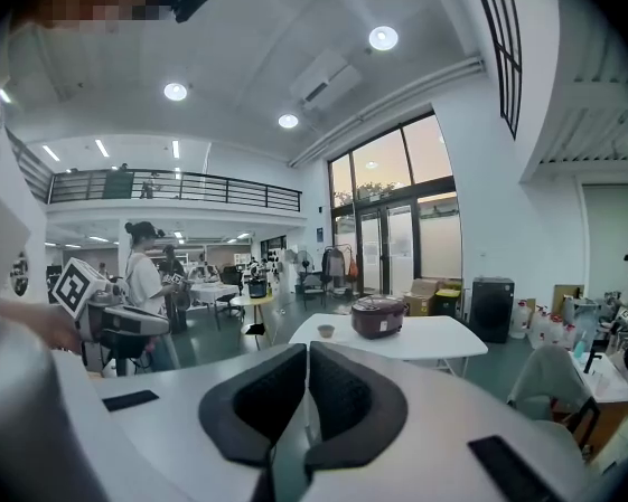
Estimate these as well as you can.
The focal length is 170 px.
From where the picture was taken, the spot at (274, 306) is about 4.08 m away.
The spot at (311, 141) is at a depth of 5.08 m.
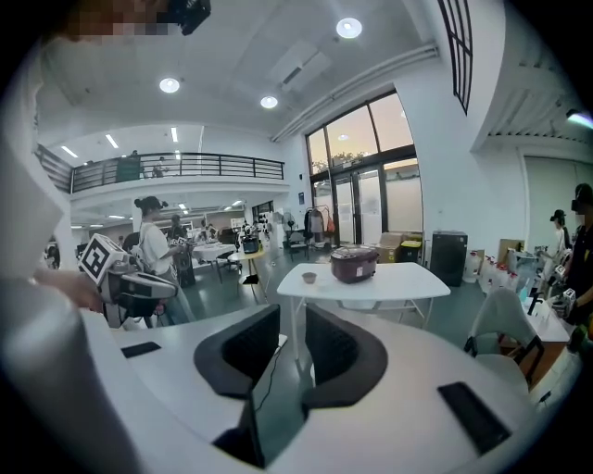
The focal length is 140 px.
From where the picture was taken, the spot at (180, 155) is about 3.30 m away.
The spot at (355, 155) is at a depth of 3.63 m.
